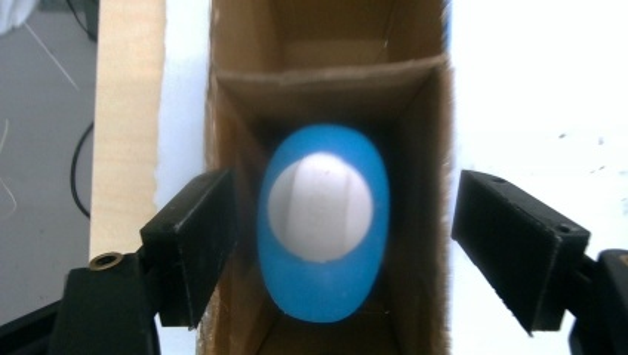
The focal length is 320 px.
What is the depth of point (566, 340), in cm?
26.7
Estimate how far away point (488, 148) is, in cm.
28.3
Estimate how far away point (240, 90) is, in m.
0.138
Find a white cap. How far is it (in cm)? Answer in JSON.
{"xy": [319, 198], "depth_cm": 9.3}
